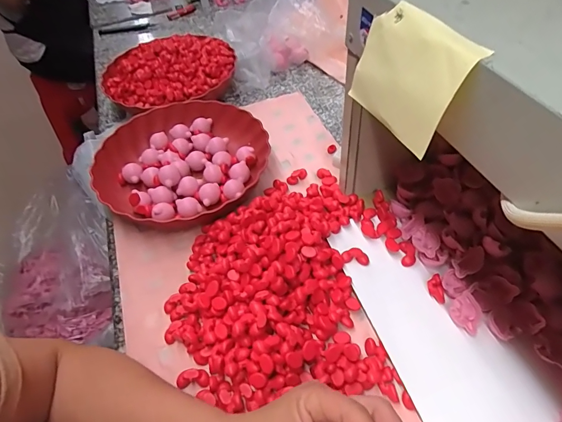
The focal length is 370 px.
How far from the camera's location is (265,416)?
0.827 feet

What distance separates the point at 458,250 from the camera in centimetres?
39.5

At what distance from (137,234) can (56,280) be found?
2.548 ft

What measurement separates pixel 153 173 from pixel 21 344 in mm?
274

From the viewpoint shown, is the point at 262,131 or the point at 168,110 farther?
the point at 168,110

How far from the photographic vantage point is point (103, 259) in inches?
42.37

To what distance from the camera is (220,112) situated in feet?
1.985

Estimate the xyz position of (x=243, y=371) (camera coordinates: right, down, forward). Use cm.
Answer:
(-3.6, 15.7, 36.3)

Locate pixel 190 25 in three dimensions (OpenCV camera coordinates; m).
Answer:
(-0.221, -0.456, 0.909)

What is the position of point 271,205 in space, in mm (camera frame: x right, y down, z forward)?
(-11, -7, 459)

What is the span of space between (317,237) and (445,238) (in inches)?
5.43

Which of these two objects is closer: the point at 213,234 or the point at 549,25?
the point at 549,25

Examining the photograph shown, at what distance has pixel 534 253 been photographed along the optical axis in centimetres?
37.8

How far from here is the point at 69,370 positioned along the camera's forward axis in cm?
32.5

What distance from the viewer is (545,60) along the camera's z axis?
201 mm

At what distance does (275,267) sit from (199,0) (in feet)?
2.839

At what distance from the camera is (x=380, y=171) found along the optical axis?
457mm

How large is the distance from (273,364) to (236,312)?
62mm

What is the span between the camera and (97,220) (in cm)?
114.2

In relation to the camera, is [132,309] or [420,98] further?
[132,309]

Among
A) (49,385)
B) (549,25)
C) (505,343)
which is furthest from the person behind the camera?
(505,343)

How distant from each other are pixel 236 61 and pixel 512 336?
2.024 ft

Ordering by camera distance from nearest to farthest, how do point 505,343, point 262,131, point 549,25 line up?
point 549,25 → point 505,343 → point 262,131
